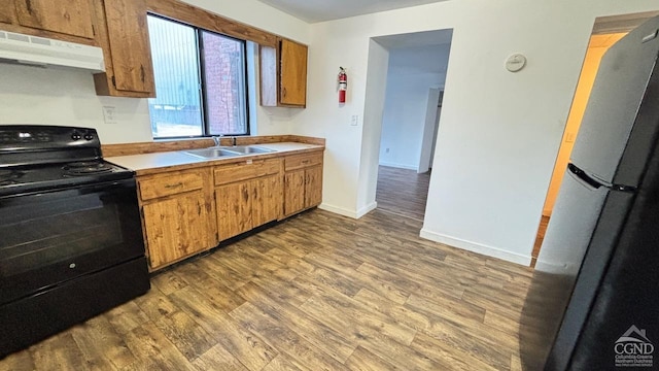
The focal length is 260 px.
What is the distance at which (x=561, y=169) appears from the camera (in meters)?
3.41

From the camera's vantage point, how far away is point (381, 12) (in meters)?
2.74

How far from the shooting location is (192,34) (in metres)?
2.58

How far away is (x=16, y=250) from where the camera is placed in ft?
4.34

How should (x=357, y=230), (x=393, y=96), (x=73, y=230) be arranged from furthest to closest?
(x=393, y=96)
(x=357, y=230)
(x=73, y=230)

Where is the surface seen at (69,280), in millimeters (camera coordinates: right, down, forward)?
(-1478, 542, 1495)

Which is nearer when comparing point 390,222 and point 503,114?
point 503,114

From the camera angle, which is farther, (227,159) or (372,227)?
(372,227)

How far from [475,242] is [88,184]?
10.3 ft

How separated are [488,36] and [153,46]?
293 centimetres

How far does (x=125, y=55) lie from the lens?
73.9 inches

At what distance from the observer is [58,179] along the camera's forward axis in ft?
4.57

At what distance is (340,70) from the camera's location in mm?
3139

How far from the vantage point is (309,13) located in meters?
2.95

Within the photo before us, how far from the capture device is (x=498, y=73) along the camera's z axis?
2.28 metres

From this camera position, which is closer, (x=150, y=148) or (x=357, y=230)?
(x=150, y=148)

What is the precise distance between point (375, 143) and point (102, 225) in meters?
2.83

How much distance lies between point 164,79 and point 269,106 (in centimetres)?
119

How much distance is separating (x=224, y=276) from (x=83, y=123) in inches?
60.9

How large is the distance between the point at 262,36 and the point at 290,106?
2.84 feet

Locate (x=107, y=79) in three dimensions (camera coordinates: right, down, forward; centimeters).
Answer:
(-155, -74, 184)

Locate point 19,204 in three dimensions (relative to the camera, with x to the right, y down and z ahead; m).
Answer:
(-1.52, 0.09, 1.29)

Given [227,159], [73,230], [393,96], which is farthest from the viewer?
[393,96]
